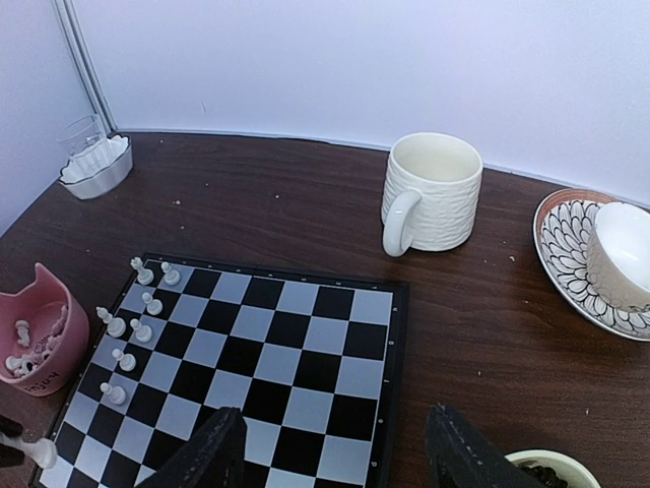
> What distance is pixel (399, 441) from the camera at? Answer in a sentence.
Pixel (399, 441) is at a depth of 21.7 cm.
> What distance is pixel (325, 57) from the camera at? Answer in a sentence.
Pixel (325, 57) is at a depth of 43.8 cm.
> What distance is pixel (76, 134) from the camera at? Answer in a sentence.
Pixel (76, 134) is at a depth of 45.8 cm.
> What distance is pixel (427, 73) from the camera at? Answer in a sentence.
Pixel (427, 73) is at a depth of 40.8 cm.
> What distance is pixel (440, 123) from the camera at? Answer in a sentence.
Pixel (440, 123) is at a depth of 45.2 cm.
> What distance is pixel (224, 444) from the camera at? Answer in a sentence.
Pixel (224, 444) is at a depth of 7.6 cm.
